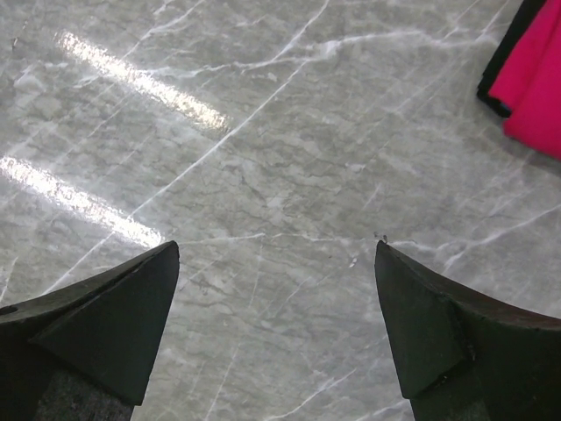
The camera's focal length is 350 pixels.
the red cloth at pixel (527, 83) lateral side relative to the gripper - right
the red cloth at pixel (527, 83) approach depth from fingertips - 160 millimeters
